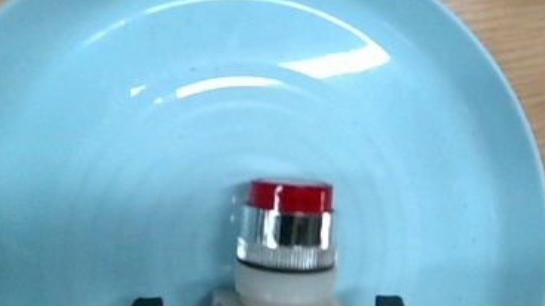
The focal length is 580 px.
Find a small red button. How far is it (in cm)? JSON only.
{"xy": [287, 196], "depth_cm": 17.5}
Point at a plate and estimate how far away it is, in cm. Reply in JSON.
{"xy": [72, 164], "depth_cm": 18.5}
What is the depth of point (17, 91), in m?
0.176
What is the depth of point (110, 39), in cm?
18.9
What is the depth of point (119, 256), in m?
0.187
